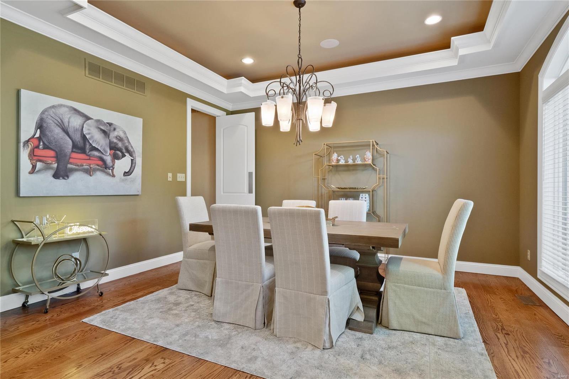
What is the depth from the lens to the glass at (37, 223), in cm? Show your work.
Edge pixels: (36, 215), (39, 237)
Physical size across the line of sight ≈ 20.1 cm
Apparent size = √((39 - 36)² + (237 - 215)²) = 22 px
Focal length ≈ 280 px
Depth = focal length × physical size / apparent size = 280 × 20.1 / 22 = 255.8 cm
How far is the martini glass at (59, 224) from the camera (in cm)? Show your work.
Edge pixels: (66, 215), (53, 234)
Physical size across the line of sight ≈ 21.7 cm
Apparent size = √((66 - 53)² + (234 - 215)²) = 23 px
Depth = focal length × physical size / apparent size = 280 × 21.7 / 23 = 264.2 cm
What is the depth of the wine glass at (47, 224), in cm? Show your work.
Edge pixels: (47, 214), (47, 234)
Physical size across the line of sight ≈ 19.4 cm
Apparent size = 234 - 214 = 20 px
Depth = focal length × physical size / apparent size = 280 × 19.4 / 20 = 271.6 cm
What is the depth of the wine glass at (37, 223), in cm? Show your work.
Edge pixels: (36, 215), (37, 236)
Physical size across the line of sight ≈ 19.5 cm
Apparent size = √((37 - 36)² + (236 - 215)²) = 21 px
Depth = focal length × physical size / apparent size = 280 × 19.5 / 21 = 260.0 cm
